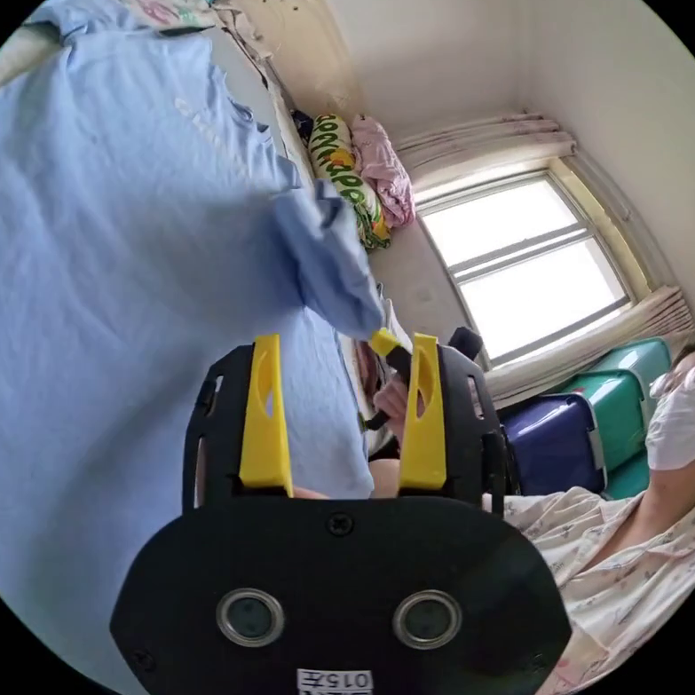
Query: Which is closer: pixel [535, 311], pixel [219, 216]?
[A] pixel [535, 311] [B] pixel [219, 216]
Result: [B] pixel [219, 216]
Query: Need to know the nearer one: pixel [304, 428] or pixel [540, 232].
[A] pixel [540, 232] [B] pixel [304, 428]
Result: [B] pixel [304, 428]
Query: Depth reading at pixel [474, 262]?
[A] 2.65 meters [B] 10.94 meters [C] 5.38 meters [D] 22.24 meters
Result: [A] 2.65 meters
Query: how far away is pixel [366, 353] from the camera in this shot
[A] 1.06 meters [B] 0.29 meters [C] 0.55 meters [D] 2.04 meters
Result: [A] 1.06 meters
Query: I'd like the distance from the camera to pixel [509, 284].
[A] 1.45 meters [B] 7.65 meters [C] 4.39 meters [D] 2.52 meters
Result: [D] 2.52 meters
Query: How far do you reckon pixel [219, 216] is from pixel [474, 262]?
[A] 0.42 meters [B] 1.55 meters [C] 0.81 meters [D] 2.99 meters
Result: [D] 2.99 meters
